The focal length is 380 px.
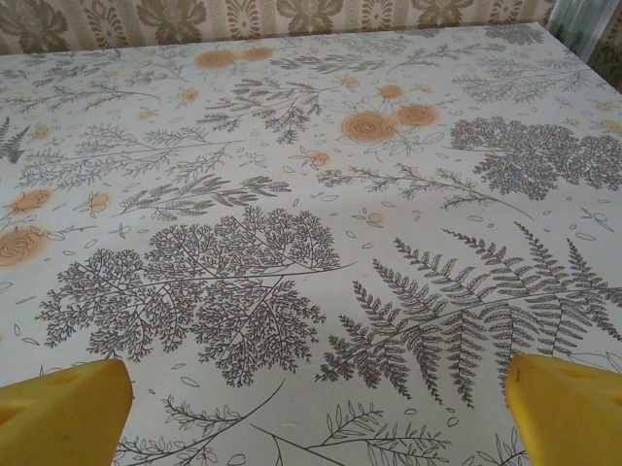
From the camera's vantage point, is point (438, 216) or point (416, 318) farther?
point (438, 216)

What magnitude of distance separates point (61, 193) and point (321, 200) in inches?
6.73

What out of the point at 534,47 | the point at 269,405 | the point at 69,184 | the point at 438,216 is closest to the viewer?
the point at 269,405

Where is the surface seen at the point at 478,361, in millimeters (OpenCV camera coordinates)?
(74, 58, 168)

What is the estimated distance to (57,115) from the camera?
12.22 inches

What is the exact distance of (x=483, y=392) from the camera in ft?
0.524

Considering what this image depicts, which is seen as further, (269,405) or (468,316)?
(468,316)

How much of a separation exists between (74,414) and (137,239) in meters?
0.160

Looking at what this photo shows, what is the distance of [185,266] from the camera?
207 millimetres

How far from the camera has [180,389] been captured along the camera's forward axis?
16.4 centimetres

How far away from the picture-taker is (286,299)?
19.2 centimetres

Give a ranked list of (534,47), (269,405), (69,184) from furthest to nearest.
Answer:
(534,47) > (69,184) > (269,405)

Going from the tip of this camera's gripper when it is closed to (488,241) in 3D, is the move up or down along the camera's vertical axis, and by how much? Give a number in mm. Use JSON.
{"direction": "up", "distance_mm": 31}

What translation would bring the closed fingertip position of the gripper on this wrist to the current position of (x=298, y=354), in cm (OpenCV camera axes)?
(-0.8, 2.0, 8.0)

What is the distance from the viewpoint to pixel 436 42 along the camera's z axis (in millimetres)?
379

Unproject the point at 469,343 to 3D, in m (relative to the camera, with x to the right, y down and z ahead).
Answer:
(0.072, 0.051, 0.174)

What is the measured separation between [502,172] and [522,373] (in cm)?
19.3

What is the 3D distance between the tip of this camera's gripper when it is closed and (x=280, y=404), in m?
0.077

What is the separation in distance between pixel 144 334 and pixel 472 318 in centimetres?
15.8

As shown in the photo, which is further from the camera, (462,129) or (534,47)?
(534,47)

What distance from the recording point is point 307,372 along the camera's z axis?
16.8cm

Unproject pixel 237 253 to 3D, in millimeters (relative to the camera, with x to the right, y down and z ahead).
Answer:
(-42, 12, 212)

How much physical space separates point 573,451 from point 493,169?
0.692 ft

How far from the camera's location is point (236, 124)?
11.55 inches

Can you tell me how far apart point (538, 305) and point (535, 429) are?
0.120 m

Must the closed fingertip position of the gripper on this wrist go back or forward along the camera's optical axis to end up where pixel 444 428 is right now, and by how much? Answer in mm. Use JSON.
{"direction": "forward", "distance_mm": 58}

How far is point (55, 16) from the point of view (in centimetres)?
37.9
